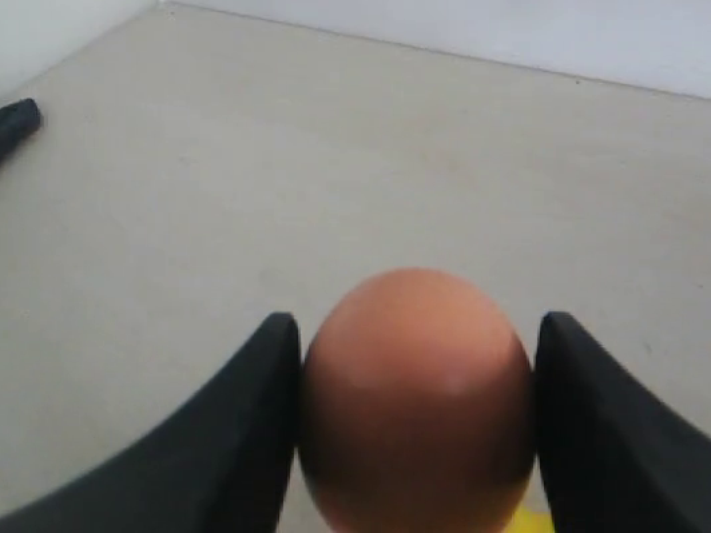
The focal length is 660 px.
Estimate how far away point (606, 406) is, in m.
0.09
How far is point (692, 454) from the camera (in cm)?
7.6
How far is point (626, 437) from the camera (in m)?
0.08
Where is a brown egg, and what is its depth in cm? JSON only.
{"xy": [417, 442], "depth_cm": 9.2}
